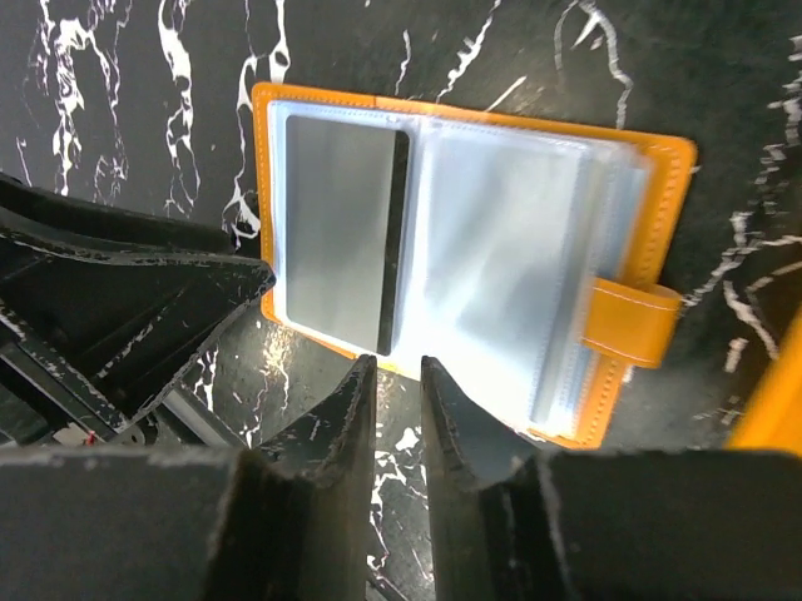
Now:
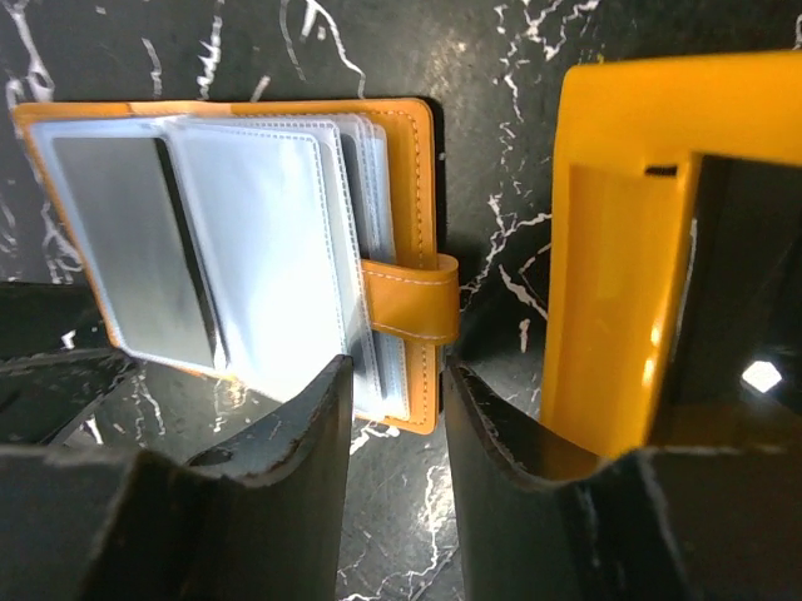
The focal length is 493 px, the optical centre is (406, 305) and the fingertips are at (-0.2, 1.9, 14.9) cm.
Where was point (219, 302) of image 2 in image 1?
[407, 291]
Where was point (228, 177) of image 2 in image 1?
[471, 178]
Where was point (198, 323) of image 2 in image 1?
[376, 309]
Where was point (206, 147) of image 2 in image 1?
[456, 147]
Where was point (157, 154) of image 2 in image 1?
[394, 146]
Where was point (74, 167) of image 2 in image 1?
[300, 145]
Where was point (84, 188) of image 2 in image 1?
[303, 166]
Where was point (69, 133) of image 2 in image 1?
[309, 113]
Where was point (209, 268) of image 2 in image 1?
[411, 258]
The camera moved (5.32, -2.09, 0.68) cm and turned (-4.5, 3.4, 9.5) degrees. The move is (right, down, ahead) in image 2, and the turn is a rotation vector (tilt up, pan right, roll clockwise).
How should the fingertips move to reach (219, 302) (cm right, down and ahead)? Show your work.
Match in image 1: (407, 291)
Lens distortion: small
Corrected for the turn = (407, 291) rotated by (4.5, -3.4, -9.5) degrees = (372, 255)
Parallax in x = 372 - 219 = 153 px
Pixels from centre = 372 - 406 = -34 px
Depth = (focal length · move right - pixels from centre · move ahead) / parallax = (493 · 5.32 - (-34) · 0.68) / 153 = (2622.76 - (-23.12)) / 153 = 2645.88 / 153 = 17.3 cm
Right of the camera = (x - centre x) · depth / focal length = (219 - 406) · 17.3 / 493 = -6.6 cm
Down from the camera = (y - centre y) · depth / focal length = (302 - 305) · 17.3 / 493 = -0.1 cm
Offset = (right, down, depth) - fingertips = (-6.6, -0.1, 17.3) - (-0.2, 1.9, 14.9) = (-6.4, -2.0, 2.4) cm
Between the fingers? no
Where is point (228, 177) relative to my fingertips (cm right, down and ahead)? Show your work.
Match in image 1: (471, 178)
Lens distortion: small
Corrected for the turn = (471, 178) rotated by (4.5, -3.4, -9.5) degrees = (417, 130)
Parallax in x = 417 - 228 = 189 px
Pixels from centre = 417 - 406 = 11 px
Depth = (focal length · move right - pixels from centre · move ahead) / parallax = (493 · 5.32 - 11 · 0.68) / 189 = (2622.76 - 7.48) / 189 = 2615.28 / 189 = 13.8 cm
Right of the camera = (x - centre x) · depth / focal length = (228 - 406) · 13.8 / 493 = -5.0 cm
Down from the camera = (y - centre y) · depth / focal length = (177 - 305) · 13.8 / 493 = -3.6 cm
Offset = (right, down, depth) - fingertips = (-5.0, -3.6, 13.8) - (-0.2, 1.9, 14.9) = (-4.8, -5.5, -1.1) cm
Between the fingers? no
